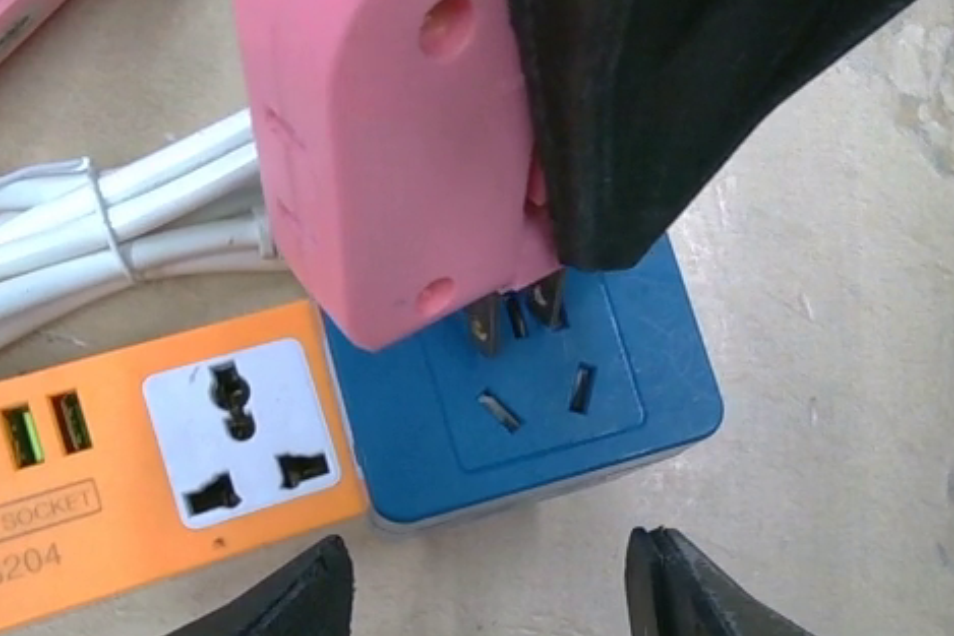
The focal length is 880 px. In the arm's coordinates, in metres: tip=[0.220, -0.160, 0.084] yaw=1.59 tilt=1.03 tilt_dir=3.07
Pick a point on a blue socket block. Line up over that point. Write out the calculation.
Blue socket block: at (481, 437)
Spot straight below the gripper: (469, 554)
Gap right in the picture ≈ -0.006 m
Gap up in the picture ≈ 0.017 m
Picture right, in the arm's axes = (cos(yaw), sin(yaw)) = (cos(1.59), sin(1.59)) = (-0.019, 1.000)
Picture up, in the arm's axes = (-sin(yaw), cos(yaw)) = (-1.000, -0.019)
Move = gap right × picture right + gap up × picture up = -0.006 × (-0.019, 1.000) + 0.017 × (-1.000, -0.019) = (-0.017, -0.006) m
New position = tip + move = (0.220, -0.160) + (-0.017, -0.006) = (0.203, -0.166) m
Length of the move = √((-0.017)² + (-0.006)²) = 0.018 m
Lined up before the move (within 0.02 m)? 0.018 < 0.02, so yes
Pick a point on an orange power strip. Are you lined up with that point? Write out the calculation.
Orange power strip: at (25, 494)
Spot straight below the gripper: (469, 554)
Gap right in the picture ≈ -0.093 m
Gap up in the picture ≈ 0.011 m
Picture right, in the arm's axes = (cos(yaw), sin(yaw)) = (cos(1.59), sin(1.59)) = (-0.019, 1.000)
Picture up, in the arm's axes = (-sin(yaw), cos(yaw)) = (-1.000, -0.019)
Move = gap right × picture right + gap up × picture up = -0.093 × (-0.019, 1.000) + 0.011 × (-1.000, -0.019) = (-0.009, -0.093) m
New position = tip + move = (0.220, -0.160) + (-0.009, -0.093) = (0.211, -0.253) m
Length of the move = √((-0.009)² + (-0.093)²) = 0.093 m
Lined up (within 0.02 m)? 0.093 ≥ 0.02, so no
